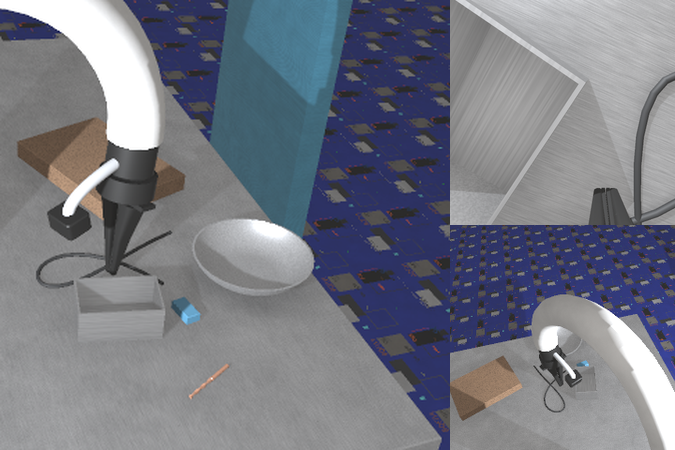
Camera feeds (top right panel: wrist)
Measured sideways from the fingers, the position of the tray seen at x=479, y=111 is 3.2 inches to the left.
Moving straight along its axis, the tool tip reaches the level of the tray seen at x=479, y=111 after 0.8 inches.
